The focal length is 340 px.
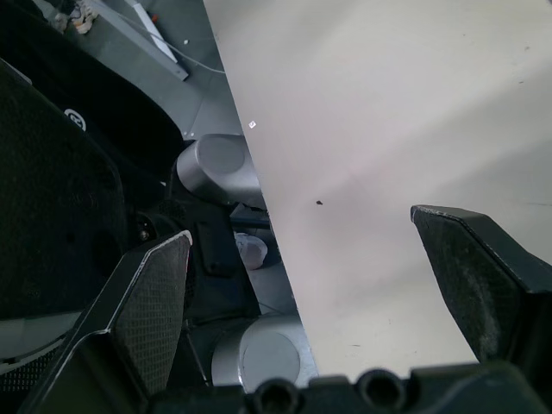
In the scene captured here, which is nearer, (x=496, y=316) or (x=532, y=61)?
(x=496, y=316)

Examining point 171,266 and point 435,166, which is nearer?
point 171,266

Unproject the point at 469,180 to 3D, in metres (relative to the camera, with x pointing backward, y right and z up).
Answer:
(-0.166, 0.096, 0.012)

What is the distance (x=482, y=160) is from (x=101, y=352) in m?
0.177

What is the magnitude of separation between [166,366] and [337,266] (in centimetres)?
12.3

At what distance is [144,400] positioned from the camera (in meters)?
0.066

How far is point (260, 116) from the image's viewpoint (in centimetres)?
24.1

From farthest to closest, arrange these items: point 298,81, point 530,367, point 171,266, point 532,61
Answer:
point 298,81
point 532,61
point 171,266
point 530,367

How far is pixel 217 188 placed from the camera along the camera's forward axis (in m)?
0.402

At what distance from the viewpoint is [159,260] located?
8.3 cm

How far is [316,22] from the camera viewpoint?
0.246 m

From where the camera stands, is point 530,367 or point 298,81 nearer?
point 530,367

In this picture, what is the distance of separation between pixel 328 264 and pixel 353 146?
2.84 inches

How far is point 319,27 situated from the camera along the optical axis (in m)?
0.243

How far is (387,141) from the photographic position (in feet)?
0.634

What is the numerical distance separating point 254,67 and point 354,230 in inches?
5.99

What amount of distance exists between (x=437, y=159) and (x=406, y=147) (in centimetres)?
1.8

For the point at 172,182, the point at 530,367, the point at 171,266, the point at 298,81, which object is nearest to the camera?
the point at 530,367

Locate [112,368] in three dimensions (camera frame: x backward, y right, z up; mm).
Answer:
(-63, -31, -31)

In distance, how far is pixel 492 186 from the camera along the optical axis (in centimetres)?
16.0

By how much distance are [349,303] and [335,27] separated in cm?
18.8

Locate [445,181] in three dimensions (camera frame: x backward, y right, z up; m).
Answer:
(-0.171, 0.086, 0.012)

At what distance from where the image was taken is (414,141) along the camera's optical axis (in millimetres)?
186
